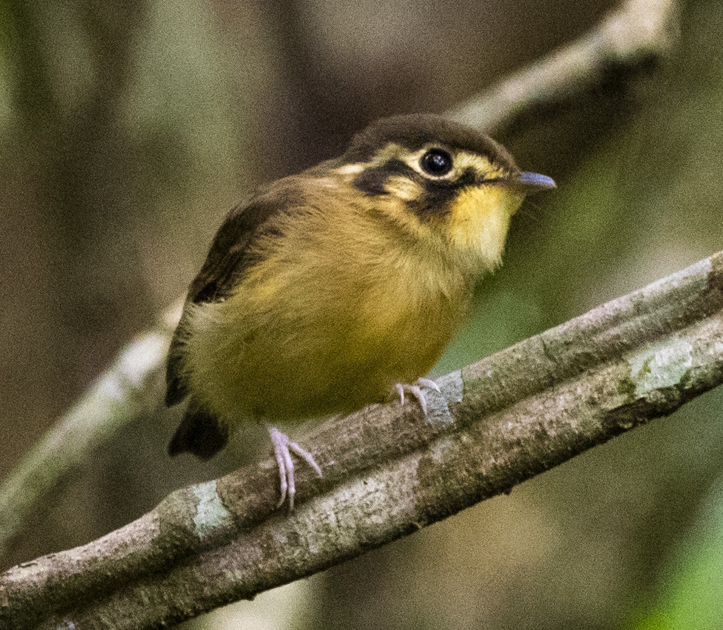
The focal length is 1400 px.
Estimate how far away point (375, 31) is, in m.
0.267
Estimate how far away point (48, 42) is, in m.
0.267
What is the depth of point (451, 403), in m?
0.195
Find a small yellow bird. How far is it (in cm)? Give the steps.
Location: (342, 282)
Edges: (168, 447), (495, 144)
Apparent size = √((495 − 168)² + (447 − 144)²) = 446 px
Real size ≈ 7.5 cm
Distance from the camera = focal length × real size ÷ apparent size = 1400 × 7.5 ÷ 446 = 23.5 cm
